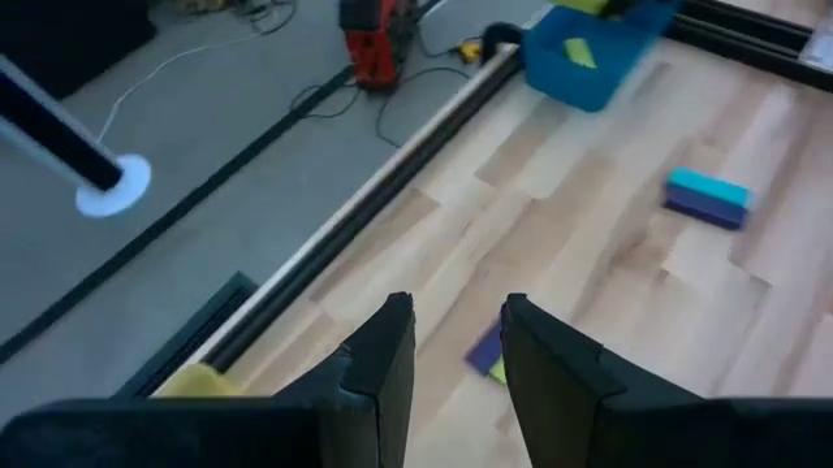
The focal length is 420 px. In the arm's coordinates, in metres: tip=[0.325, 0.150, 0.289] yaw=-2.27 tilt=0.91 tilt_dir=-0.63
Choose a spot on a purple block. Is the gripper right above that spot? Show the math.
Purple block: at (484, 355)
Spot straight below the gripper: (466, 440)
Gap right in the image ≈ 0.021 m
Gap up in the image ≈ 0.068 m
Image right, in the arm's axes = (cos(yaw), sin(yaw)) = (cos(-2.27), sin(-2.27)) = (-0.644, -0.765)
Image up, in the arm's axes = (-sin(yaw), cos(yaw)) = (0.765, -0.644)
Move = gap right · image right + gap up · image up = 0.021 · (-0.644, -0.765) + 0.068 · (0.765, -0.644) = (0.038, -0.060) m
New position = tip + move = (0.325, 0.150) + (0.038, -0.060) = (0.363, 0.090) m
Length of the move = √(0.038² + (-0.060)²) = 0.071 m
Lined up (within 0.02 m)? 0.071 ≥ 0.02, so no
